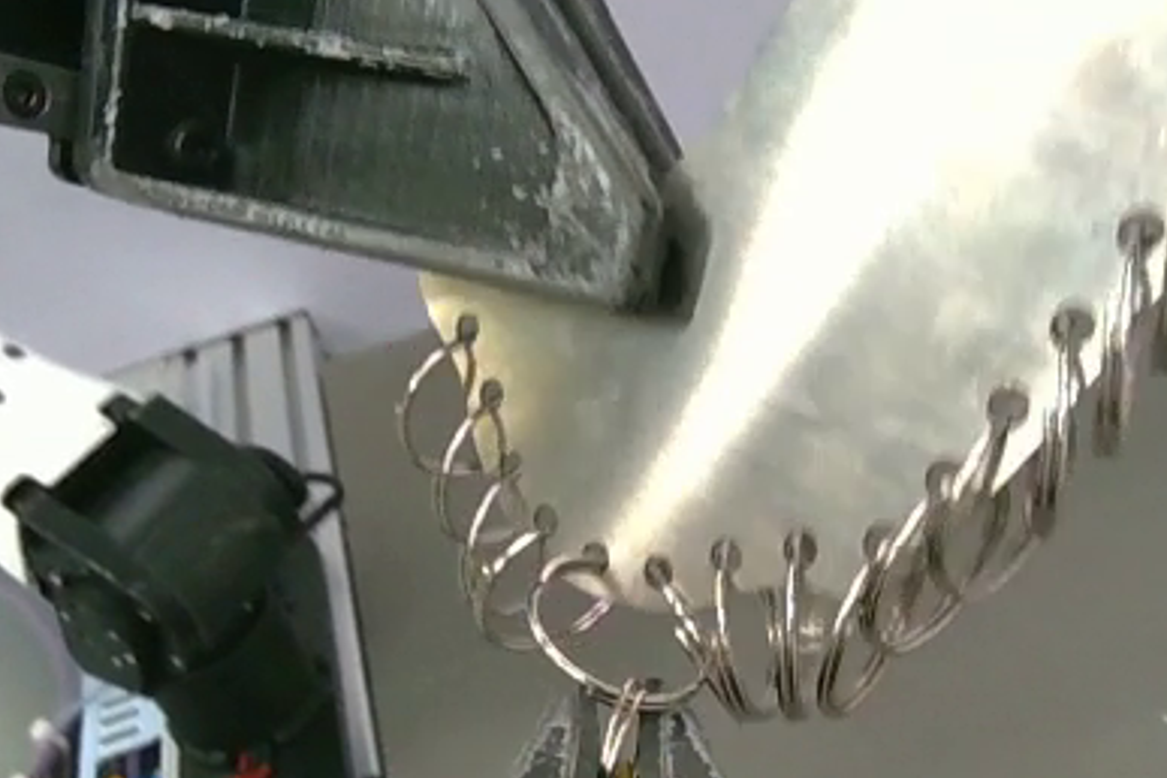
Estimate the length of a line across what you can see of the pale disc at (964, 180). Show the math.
Actual size ≈ 4.6 cm
Edges: (791, 7), (1096, 312)
Apparent size = √((1096 − 791)² + (312 − 7)²) = 431 px
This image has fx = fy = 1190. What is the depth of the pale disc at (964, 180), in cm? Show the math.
Distance from the camera = focal length × actual size ÷ apparent size = 1190 × 4.6 ÷ 431 = 12.7 cm
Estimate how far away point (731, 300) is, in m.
0.13
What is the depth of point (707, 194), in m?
0.13
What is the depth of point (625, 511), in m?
0.14
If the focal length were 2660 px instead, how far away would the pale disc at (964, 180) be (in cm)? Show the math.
Distance from the camera = focal length × actual size ÷ apparent size = 2660 × 4.6 ÷ 431 = 28.4 cm
